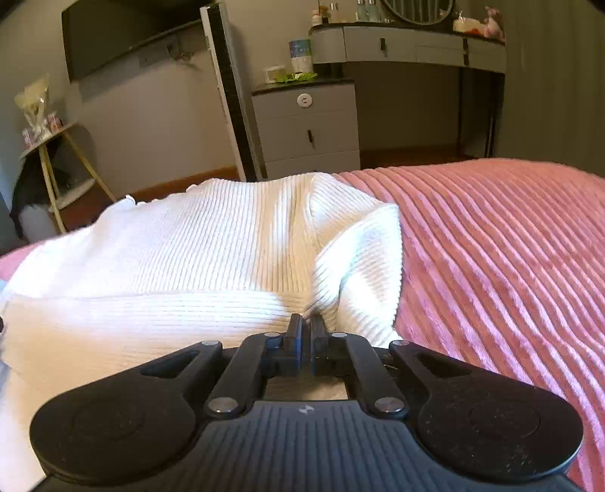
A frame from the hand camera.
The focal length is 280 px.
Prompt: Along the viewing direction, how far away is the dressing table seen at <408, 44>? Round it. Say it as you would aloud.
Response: Eighty centimetres.

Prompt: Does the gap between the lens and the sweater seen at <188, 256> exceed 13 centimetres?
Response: Yep.

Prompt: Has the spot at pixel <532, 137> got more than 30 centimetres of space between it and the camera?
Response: Yep.

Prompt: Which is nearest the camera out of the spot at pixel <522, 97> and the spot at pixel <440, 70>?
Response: The spot at pixel <522, 97>.

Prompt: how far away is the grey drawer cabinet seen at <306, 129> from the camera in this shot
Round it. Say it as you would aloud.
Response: One hundred four centimetres.

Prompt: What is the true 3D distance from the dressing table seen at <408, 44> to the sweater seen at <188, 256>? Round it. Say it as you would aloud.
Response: One hundred twelve centimetres.

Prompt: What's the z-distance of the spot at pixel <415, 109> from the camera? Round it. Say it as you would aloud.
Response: One hundred thirty-four centimetres.

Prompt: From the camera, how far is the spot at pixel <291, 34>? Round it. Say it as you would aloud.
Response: One hundred four centimetres.

